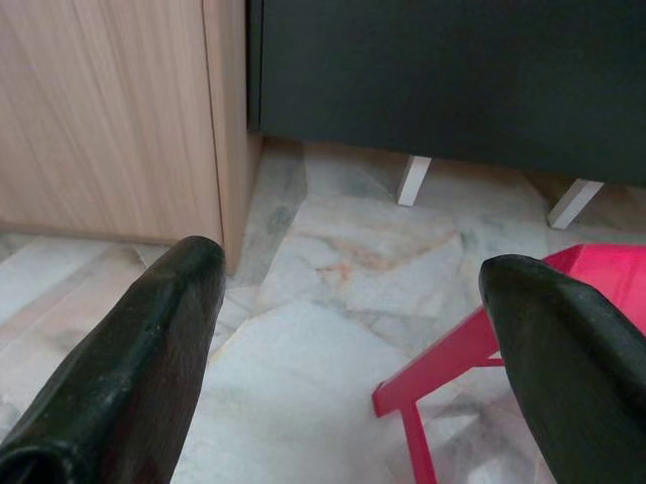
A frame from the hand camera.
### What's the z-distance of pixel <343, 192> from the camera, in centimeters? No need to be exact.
97 centimeters

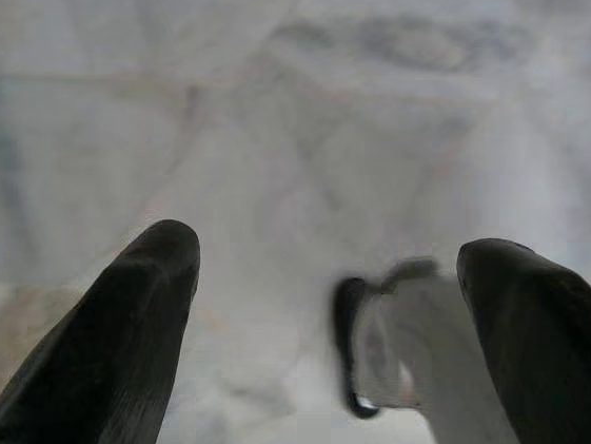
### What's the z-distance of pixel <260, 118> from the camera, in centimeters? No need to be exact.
62 centimeters

